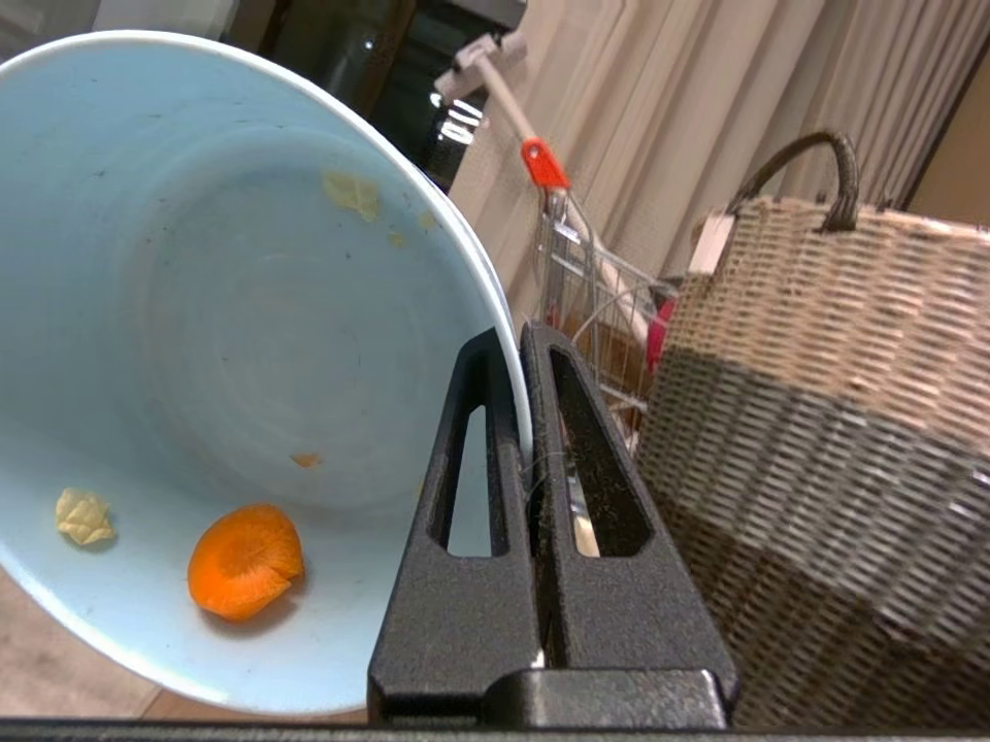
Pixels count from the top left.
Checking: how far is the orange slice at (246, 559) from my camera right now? The orange slice at (246, 559) sits about 14.9 centimetres away.
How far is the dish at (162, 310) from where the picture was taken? The camera is 16.2 centimetres from the dish at (162, 310).
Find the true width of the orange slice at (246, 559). About 2.6 centimetres, judging by the image.
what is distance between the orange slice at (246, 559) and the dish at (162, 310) My estimate is 6.4 centimetres.
